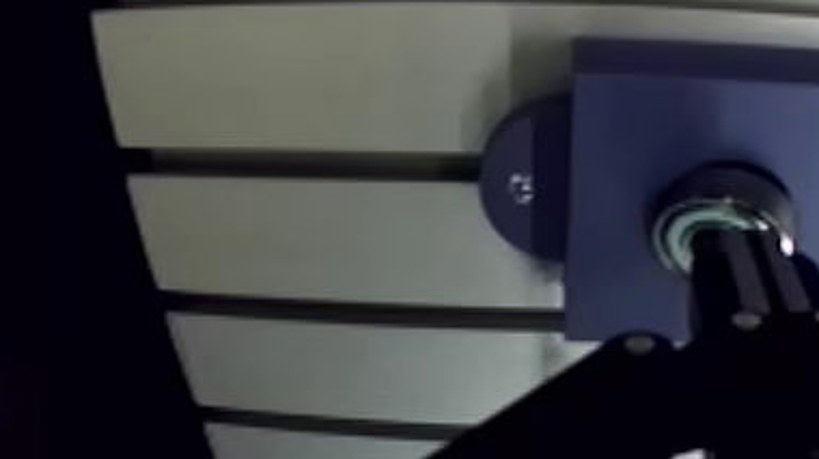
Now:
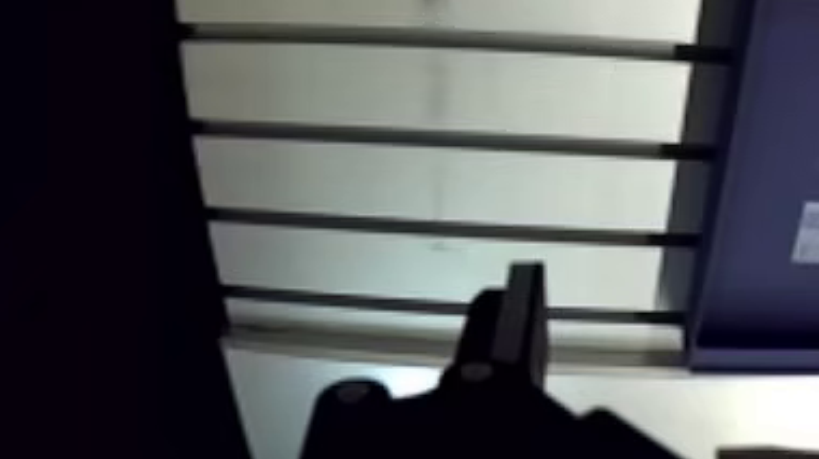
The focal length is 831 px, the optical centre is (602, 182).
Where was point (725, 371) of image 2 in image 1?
out of view
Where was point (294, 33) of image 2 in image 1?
[360, 418]
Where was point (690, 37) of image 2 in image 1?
out of view
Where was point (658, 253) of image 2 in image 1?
out of view
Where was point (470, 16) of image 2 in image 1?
hidden
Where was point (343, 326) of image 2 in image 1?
out of view
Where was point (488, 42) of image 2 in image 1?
hidden
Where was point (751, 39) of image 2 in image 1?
out of view
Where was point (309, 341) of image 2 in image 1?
out of view
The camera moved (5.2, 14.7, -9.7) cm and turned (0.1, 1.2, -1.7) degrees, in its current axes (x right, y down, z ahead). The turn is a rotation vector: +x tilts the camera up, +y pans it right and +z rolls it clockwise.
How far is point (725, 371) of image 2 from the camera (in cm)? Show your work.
Same point in image 1: out of view, so can't triangulate
Depth by eye ≈ 43.2 cm
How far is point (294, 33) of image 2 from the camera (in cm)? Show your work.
Same point in image 1: (360, 418)
Lens distortion: too large to triangulate
Depth by eye ≈ 36.0 cm
